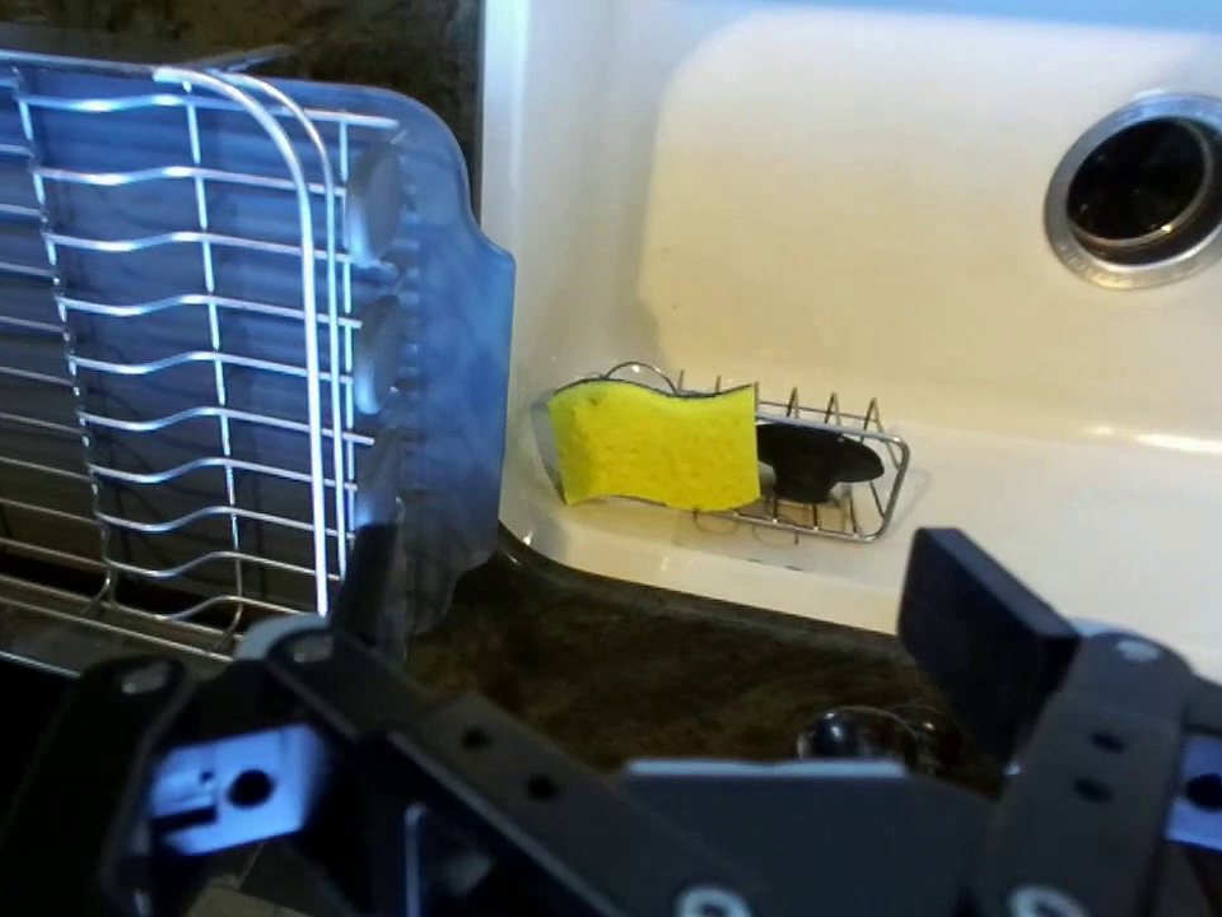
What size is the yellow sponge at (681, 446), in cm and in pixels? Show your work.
Actual span: about 11.3 cm
Endpoints: (556, 440), (757, 450)
Span in the image = sqrt((757 - 556)^2 + (450 - 440)^2) = 201 px
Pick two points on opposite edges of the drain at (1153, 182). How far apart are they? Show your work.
Actual span: about 11.2 cm
Endpoints: (1118, 111), (1197, 271)
Span in the image = sqrt((1197 - 1118)^2 + (271 - 111)^2) = 178 px
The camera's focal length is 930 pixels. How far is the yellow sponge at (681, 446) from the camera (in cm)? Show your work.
Distance from the camera = focal length * actual span / span in the image = 930 * 11.3 / 201 = 52.3 cm
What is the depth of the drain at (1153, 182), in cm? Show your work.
Distance from the camera = focal length * actual span / span in the image = 930 * 11.2 / 178 = 58.5 cm
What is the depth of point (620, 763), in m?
0.59
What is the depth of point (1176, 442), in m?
0.61
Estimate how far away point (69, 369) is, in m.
0.51
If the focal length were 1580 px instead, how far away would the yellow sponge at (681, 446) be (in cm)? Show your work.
Distance from the camera = focal length * actual span / span in the image = 1580 * 11.3 / 201 = 88.8 cm
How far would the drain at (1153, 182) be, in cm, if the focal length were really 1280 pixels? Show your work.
Distance from the camera = focal length * actual span / span in the image = 1280 * 11.2 / 178 = 80.5 cm
